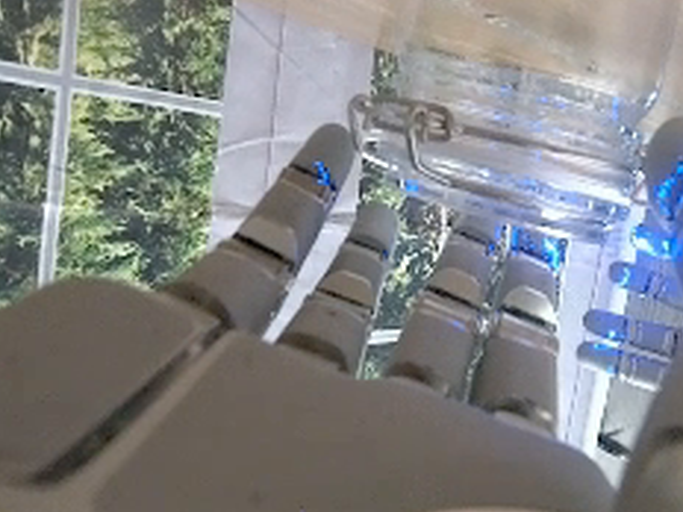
Input: depth from camera for the point at (136, 4)
Output: Somewhere near 525 mm.
Input: Between the point at (136, 4) and the point at (222, 16), how far is it?
Output: Just about 67 mm.
Input: depth from camera for the point at (257, 172)
Output: Approximately 610 mm.
Input: What distance is the point at (42, 25) from the camera at?
Output: Somewhere near 496 mm.
Input: How far off is the point at (145, 13) from whoever took this picture?
Output: I'd say 531 mm.
